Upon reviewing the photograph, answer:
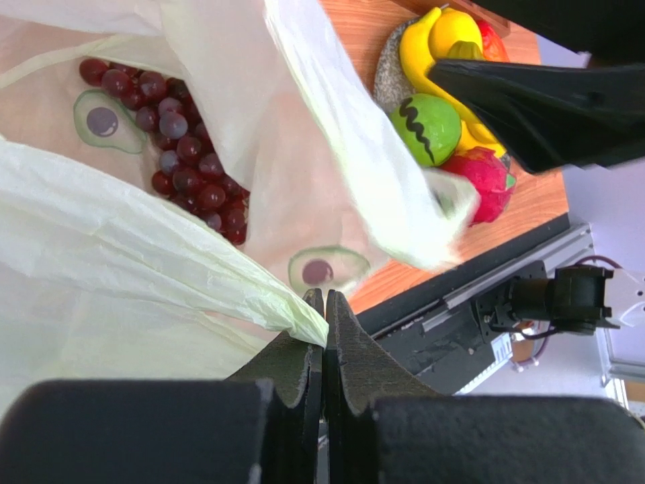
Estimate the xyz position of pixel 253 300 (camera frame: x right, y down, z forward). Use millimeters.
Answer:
(-17, 15, 111)

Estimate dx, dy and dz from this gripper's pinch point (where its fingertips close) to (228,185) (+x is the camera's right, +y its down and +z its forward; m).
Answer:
(-0.075, -0.065, 0.194)

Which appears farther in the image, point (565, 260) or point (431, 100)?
point (565, 260)

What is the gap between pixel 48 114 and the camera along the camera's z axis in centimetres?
32.3

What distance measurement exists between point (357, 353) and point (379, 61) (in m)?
0.475

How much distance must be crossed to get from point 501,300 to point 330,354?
1.965 feet

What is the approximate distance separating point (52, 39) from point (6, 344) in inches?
8.76

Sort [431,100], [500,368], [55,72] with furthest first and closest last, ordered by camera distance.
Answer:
[500,368] > [431,100] > [55,72]

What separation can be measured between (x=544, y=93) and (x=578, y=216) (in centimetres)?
76.0

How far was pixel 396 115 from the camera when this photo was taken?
473 millimetres

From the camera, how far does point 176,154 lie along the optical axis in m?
0.344

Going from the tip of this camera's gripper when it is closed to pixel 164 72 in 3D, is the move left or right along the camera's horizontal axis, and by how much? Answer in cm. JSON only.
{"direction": "left", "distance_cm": 12.8}

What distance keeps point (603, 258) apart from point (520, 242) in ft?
0.813

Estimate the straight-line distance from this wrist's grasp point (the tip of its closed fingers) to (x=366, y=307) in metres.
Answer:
0.351

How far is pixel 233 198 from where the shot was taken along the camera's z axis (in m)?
0.347

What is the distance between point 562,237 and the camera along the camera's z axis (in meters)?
0.775

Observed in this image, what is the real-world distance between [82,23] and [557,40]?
32.7 cm

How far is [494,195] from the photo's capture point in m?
0.472

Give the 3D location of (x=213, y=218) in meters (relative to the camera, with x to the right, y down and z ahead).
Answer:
(-0.083, -0.018, 0.333)

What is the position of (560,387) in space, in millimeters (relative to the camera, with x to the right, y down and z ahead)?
(407, 249, 732)

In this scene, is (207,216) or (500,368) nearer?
(207,216)

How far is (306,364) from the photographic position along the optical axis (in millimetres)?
86

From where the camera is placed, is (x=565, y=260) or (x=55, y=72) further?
(x=565, y=260)

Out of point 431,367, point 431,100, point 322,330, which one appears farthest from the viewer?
point 431,367

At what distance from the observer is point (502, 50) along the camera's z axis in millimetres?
578

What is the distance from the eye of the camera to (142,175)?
0.360 m

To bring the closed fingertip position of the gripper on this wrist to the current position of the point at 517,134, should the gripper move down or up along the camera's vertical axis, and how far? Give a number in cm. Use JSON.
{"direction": "up", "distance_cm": 7.6}
